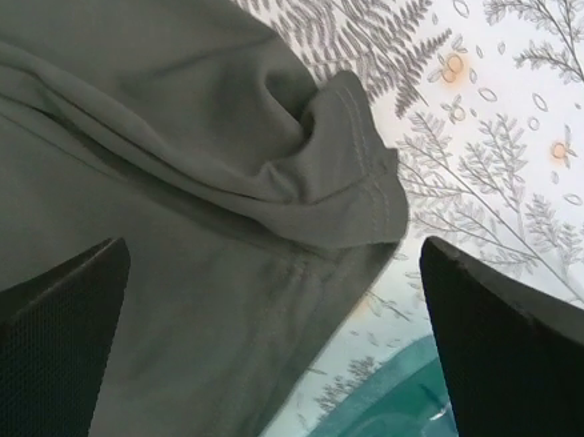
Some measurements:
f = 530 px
How far ahead of your fingertips is the grey fabric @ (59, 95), counting only the way the gripper faces? Round it. Reply in plain English. -> Looking down the gripper's axis, the fingertips are behind the grey fabric by 0.08 m.
Is the grey fabric on the left or right of the gripper as seen in the photo? Reply in plain English. -> From the hand's current position, the grey fabric is to the left.
